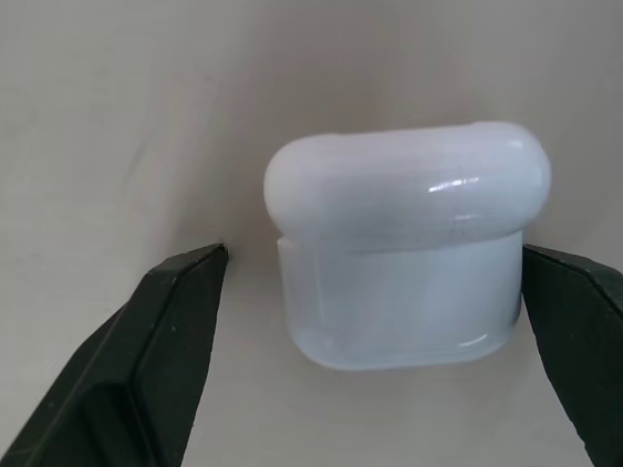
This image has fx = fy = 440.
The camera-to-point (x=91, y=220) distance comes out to 4.0in.
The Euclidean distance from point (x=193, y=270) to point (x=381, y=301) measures 1.4in.
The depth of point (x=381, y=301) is 3.4in.
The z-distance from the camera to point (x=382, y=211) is 2.8in.
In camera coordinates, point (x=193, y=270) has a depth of 3.1in.
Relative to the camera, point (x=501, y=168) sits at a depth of 2.7in.
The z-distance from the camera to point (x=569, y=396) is 3.0in.
